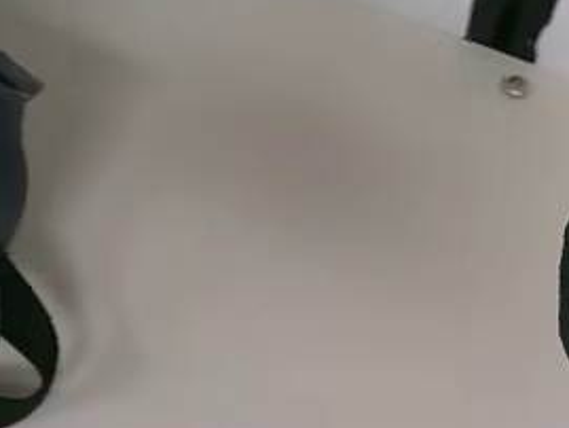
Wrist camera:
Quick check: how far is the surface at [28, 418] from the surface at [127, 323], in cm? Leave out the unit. 5.7
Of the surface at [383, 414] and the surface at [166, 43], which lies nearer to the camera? surface at [383, 414]
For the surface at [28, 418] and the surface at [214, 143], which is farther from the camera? surface at [214, 143]
